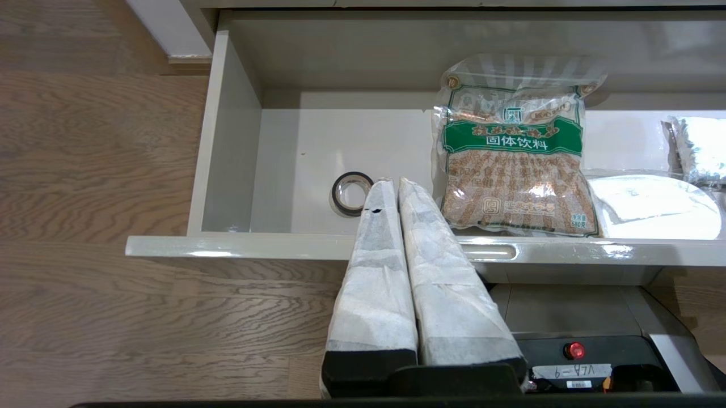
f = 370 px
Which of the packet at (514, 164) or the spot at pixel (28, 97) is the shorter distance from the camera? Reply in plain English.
Weighing the packet at (514, 164) against the spot at pixel (28, 97) for camera distance, the nearer is the packet at (514, 164).
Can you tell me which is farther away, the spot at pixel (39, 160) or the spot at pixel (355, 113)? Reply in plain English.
Of the spot at pixel (39, 160) and the spot at pixel (355, 113), the one with the larger depth is the spot at pixel (39, 160).
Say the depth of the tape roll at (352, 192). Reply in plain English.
The tape roll at (352, 192) lies at roughly 56.4 cm from the camera.
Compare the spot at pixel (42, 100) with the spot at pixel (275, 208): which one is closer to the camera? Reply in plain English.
Looking at the spot at pixel (42, 100) and the spot at pixel (275, 208), the camera sits closer to the spot at pixel (275, 208).
